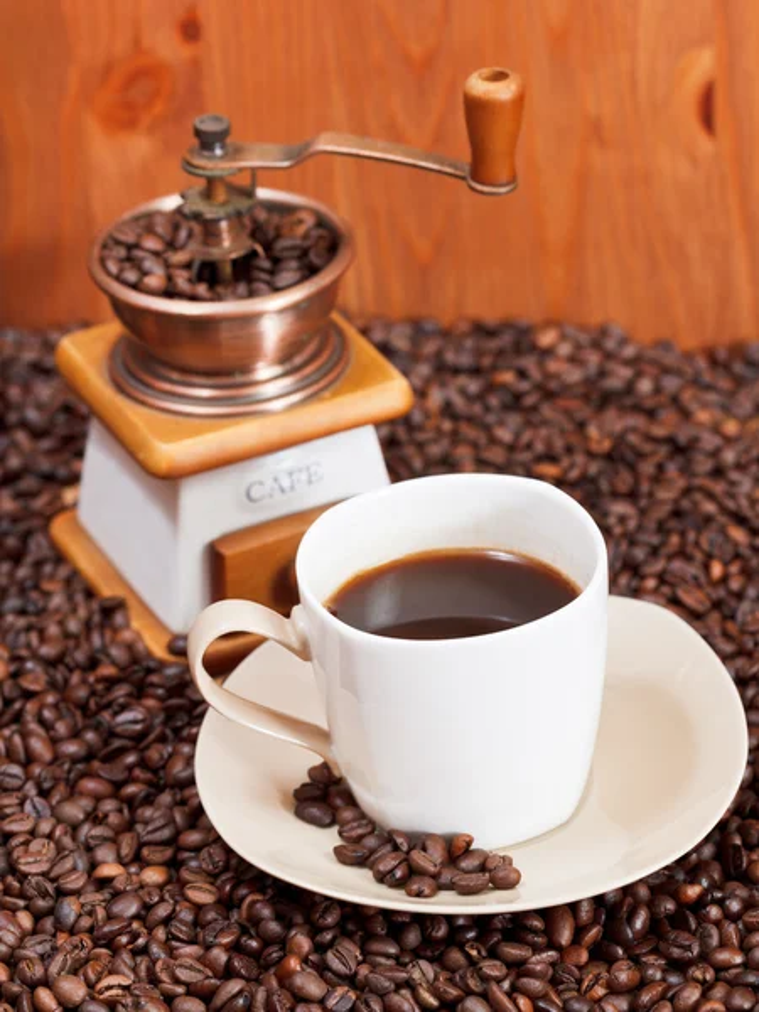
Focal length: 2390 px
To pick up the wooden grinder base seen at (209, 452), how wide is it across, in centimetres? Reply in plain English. The width across the wooden grinder base seen at (209, 452) works out to 10.4 centimetres.
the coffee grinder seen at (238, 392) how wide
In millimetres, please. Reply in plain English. The estimated width of the coffee grinder seen at (238, 392) is 115 millimetres.
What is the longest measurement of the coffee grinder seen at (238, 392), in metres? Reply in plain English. Measured along its longest side, the coffee grinder seen at (238, 392) is about 0.215 metres.
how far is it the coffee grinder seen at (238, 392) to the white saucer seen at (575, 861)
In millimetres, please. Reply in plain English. The Euclidean distance from the coffee grinder seen at (238, 392) to the white saucer seen at (575, 861) measures 198 millimetres.
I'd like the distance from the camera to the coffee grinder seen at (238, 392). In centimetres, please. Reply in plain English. In camera coordinates, the coffee grinder seen at (238, 392) has a depth of 77.5 centimetres.
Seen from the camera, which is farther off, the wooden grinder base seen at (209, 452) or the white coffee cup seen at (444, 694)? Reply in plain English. Between the wooden grinder base seen at (209, 452) and the white coffee cup seen at (444, 694), the one lying at greater depth is the wooden grinder base.
